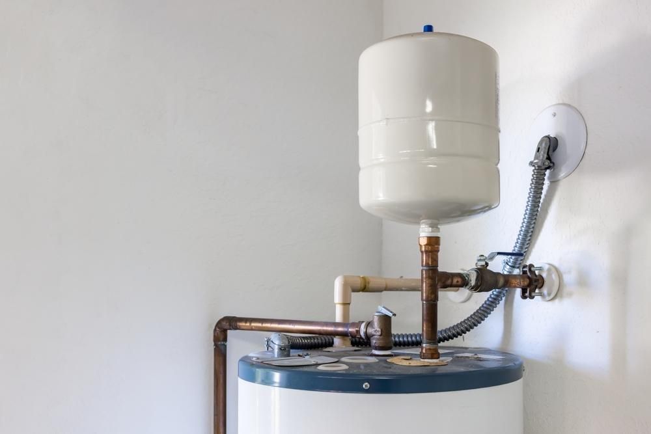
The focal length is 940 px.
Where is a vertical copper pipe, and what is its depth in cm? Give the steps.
Position in the image: (429, 295)
Opposite edges: (428, 237), (429, 358)
Apparent size = √((429 − 428)² + (358 − 237)²) = 121 px
Real size ≈ 20.6 cm
Depth = focal length × real size / apparent size = 940 × 20.6 / 121 = 160.0 cm
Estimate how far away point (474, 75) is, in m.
1.542
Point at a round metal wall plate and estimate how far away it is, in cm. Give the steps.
Position in the image: (565, 135)
Opposite edges: (555, 104), (567, 175)
Apparent size = √((567 − 555)² + (175 − 104)²) = 72 px
Real size ≈ 13.4 cm
Depth = focal length × real size / apparent size = 940 × 13.4 / 72 = 174.9 cm
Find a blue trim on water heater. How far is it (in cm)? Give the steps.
Position in the image: (390, 374)
Opposite edges: (240, 378), (521, 372)
Apparent size = √((521 − 240)² + (378 − 372)²) = 281 px
Real size ≈ 44.5 cm
Depth = focal length × real size / apparent size = 940 × 44.5 / 281 = 148.9 cm
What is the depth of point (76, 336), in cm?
175.9
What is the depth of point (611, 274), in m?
1.654
